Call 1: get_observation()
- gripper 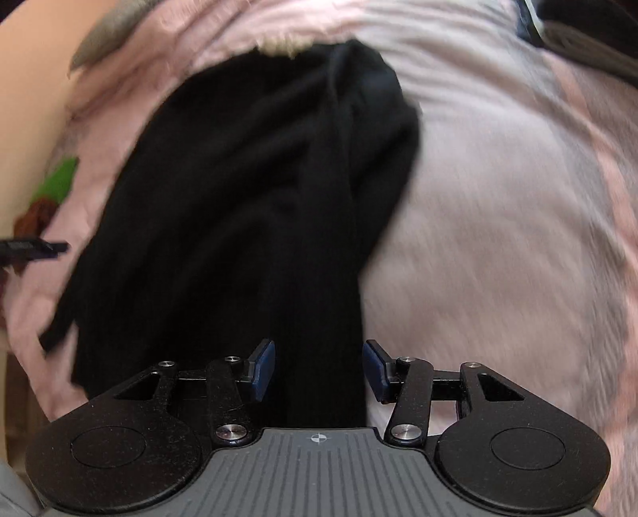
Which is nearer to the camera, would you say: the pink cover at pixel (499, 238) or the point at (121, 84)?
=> The pink cover at pixel (499, 238).
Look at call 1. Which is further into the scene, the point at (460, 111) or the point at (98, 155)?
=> The point at (98, 155).
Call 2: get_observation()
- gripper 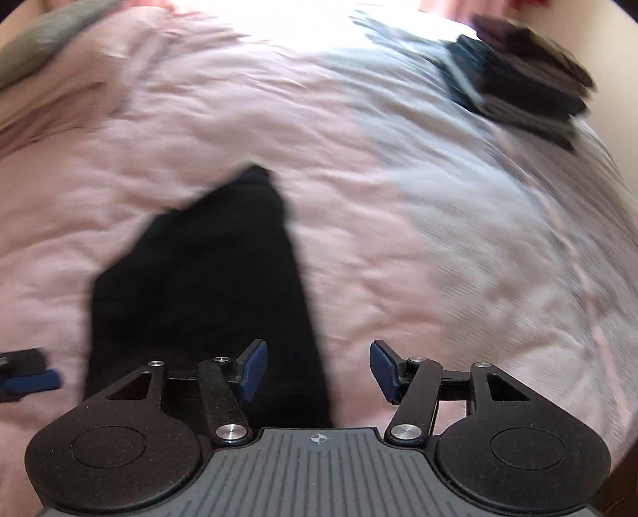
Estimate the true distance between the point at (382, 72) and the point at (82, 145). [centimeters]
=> About 60.4cm.
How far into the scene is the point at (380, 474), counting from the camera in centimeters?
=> About 4.5cm.
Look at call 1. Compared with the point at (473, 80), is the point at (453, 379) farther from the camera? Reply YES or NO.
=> NO.
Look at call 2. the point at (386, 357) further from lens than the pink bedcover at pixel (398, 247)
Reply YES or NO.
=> NO.
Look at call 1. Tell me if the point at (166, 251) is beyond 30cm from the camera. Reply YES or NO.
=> NO.
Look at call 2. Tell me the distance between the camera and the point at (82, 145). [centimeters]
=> About 38.2cm.
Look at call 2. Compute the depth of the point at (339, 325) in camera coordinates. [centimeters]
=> About 25.3cm.
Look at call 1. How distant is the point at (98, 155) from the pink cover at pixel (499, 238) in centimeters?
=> About 82.6cm.
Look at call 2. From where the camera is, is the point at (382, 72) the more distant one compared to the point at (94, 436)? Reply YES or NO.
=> YES.
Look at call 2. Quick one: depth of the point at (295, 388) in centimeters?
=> About 22.0cm.
